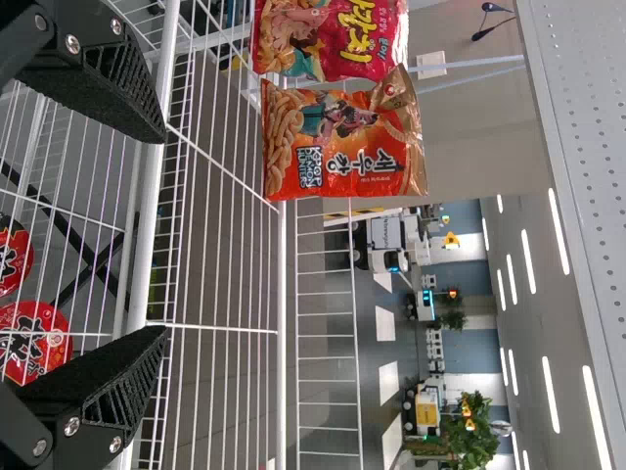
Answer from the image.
The distance from the camera to pixel (455, 167) minus the distance to pixel (526, 33) comes out to 128.6cm.
The z-distance from the camera to the orange bag at (343, 142) is 48.3cm.
The distance from the camera to pixel (400, 134) is 46.8cm.
Measured from the camera, the closer of pixel (571, 199) and pixel (531, 164) is pixel (571, 199).
